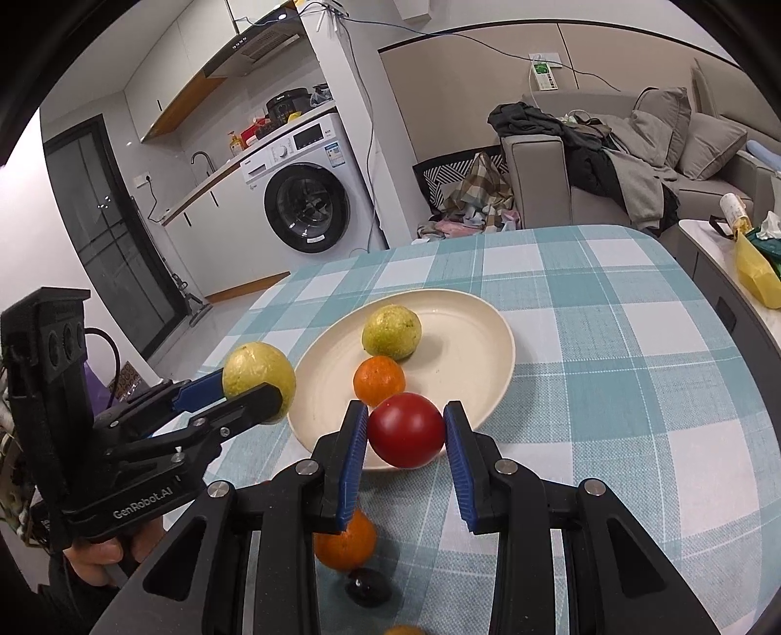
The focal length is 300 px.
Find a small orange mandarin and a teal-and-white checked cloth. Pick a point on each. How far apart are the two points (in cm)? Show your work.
Small orange mandarin: pixel (380, 380), depth: about 21.9 cm
Teal-and-white checked cloth: pixel (634, 391), depth: about 17.0 cm
Difference across the image: about 18.8 cm
Depth difference = 21.9 - 17.0 = 4.9 cm
Straight-line distance = sqrt(difference across the image^2 + depth difference^2) = sqrt(18.8^2 + 4.9^2) = 19.4 cm
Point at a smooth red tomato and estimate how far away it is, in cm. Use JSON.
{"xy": [406, 430], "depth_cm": 10.7}
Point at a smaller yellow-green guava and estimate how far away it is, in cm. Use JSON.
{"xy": [391, 332], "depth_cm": 24.5}
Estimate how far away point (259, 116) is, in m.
1.409
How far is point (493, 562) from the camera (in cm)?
12.6
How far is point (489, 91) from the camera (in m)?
1.124
